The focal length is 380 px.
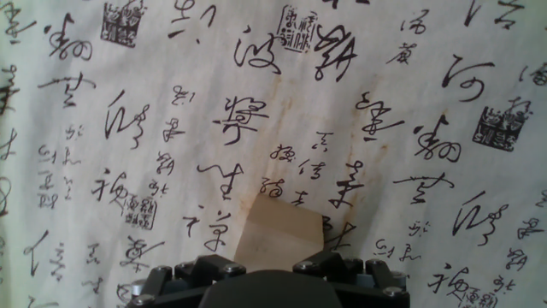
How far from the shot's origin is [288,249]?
27.2 centimetres

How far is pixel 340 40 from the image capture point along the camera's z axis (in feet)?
0.952

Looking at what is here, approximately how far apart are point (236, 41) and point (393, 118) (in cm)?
13.5

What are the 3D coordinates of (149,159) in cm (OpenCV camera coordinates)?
(-10.7, 0.8, 32.7)

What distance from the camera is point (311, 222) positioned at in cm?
30.2

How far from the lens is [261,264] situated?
27.6 centimetres

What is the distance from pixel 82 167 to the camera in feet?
1.098

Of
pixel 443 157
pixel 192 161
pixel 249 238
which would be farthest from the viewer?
pixel 192 161

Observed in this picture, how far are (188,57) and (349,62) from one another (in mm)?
126

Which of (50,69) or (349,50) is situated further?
(50,69)

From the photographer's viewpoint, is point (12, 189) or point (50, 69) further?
point (12, 189)

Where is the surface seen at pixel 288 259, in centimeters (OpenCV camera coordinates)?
(0.9, 7.7, 27.3)

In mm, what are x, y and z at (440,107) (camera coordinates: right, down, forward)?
(125, -33, 295)

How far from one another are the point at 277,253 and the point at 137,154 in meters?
0.148

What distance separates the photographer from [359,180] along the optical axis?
1.023 feet

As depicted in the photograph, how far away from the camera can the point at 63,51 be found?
311 mm

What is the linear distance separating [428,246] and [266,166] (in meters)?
0.149

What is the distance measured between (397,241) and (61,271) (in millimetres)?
302

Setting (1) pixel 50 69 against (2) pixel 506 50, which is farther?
(1) pixel 50 69

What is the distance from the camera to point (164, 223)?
13.35 inches

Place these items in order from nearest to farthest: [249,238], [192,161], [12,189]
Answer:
[249,238]
[192,161]
[12,189]

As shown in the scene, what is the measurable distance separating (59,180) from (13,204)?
52 mm

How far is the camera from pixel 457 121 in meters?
0.296
